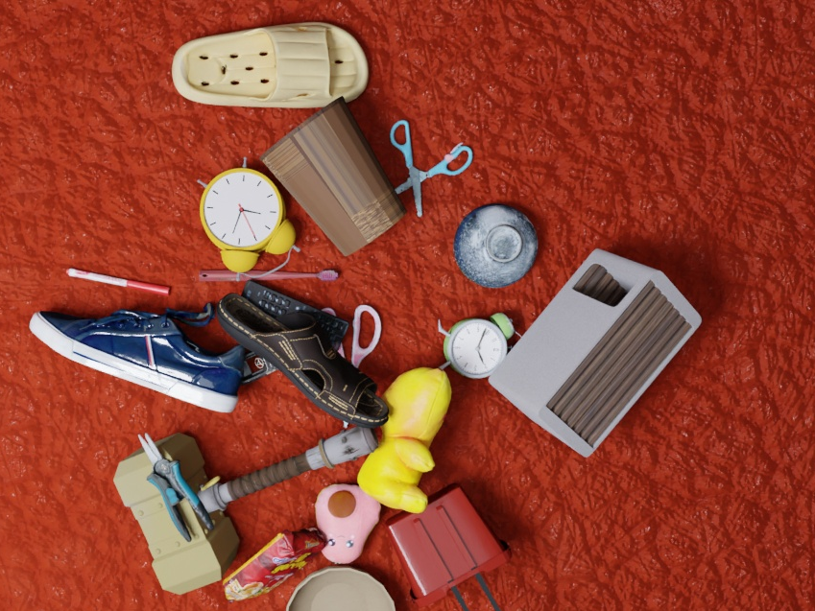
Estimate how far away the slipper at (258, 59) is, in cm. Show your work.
Opposite edges: (171, 65), (368, 64)
True size parallel to the image plane ≈ 25.7 cm
Size in pixels = √((368 - 171)² + (65 - 64)²) = 197 px
Focal length ≈ 880 px
Depth = focal length × true size / size in pixels = 880 × 25.7 / 197 = 114.8 cm
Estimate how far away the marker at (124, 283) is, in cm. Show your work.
Opposite edges: (66, 271), (170, 291)
True size parallel to the image plane ≈ 14.4 cm
Size in pixels = √((170 - 66)² + (291 - 271)²) = 106 px
Depth = focal length × true size / size in pixels = 880 × 14.4 / 106 = 119.5 cm
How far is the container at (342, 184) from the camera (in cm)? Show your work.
Opposite edges: (299, 125), (381, 234)
True size parallel to the image plane ≈ 17.7 cm
Size in pixels = √((381 - 299)² + (234 - 125)²) = 136 px
Depth = focal length × true size / size in pixels = 880 × 17.7 / 136 = 114.5 cm
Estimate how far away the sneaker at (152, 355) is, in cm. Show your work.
Opposite edges: (35, 313), (240, 386)
True size parallel to the image plane ≈ 28.6 cm
Size in pixels = √((240 - 35)² + (386 - 313)²) = 218 px
Depth = focal length × true size / size in pixels = 880 × 28.6 / 218 = 115.4 cm
